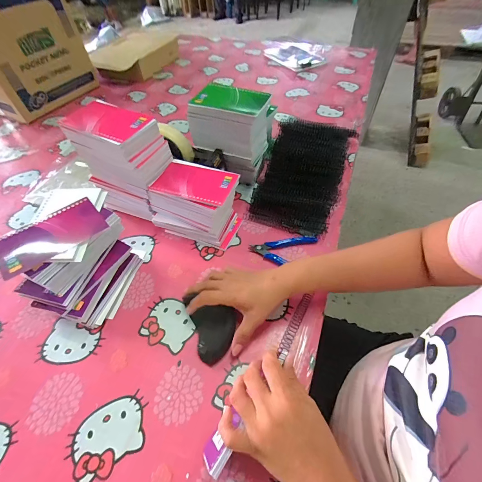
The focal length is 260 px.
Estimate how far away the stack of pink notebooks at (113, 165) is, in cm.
48.0
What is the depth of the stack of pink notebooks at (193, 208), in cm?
48.1
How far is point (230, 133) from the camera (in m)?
0.496
